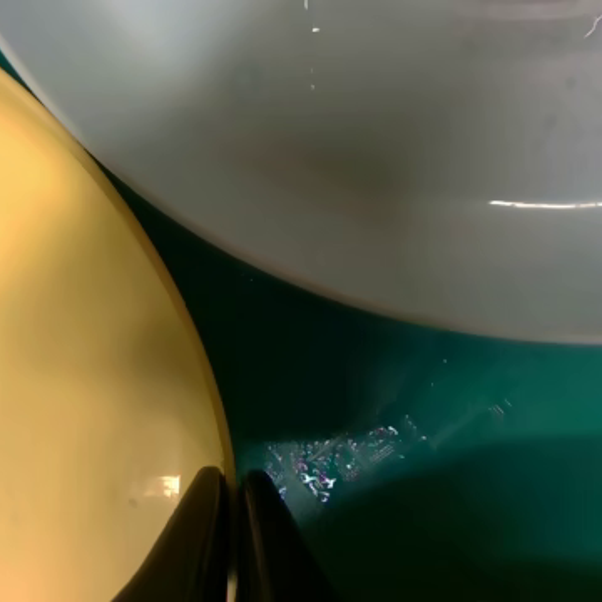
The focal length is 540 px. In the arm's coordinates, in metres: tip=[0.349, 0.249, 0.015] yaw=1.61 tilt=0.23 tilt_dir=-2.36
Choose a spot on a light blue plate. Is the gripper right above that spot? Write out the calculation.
Light blue plate: pixel (420, 151)
Spot straight below the gripper: (242, 452)
Gap right in the image ≈ 0.028 m
Gap up in the image ≈ 0.059 m
Image right, in the arm's axes = (cos(yaw), sin(yaw)) = (cos(1.61), sin(1.61)) = (-0.039, 0.999)
Image up, in the arm's axes = (-sin(yaw), cos(yaw)) = (-0.999, -0.039)
Move = gap right * image right + gap up * image up = 0.028 * (-0.039, 0.999) + 0.059 * (-0.999, -0.039) = (-0.060, 0.026) m
New position = tip + move = (0.349, 0.249) + (-0.060, 0.026) = (0.289, 0.275) m
Length of the move = sqrt((-0.060)^2 + 0.026^2) = 0.065 m
Lined up (within 0.02 m)? 0.065 >= 0.02, so no
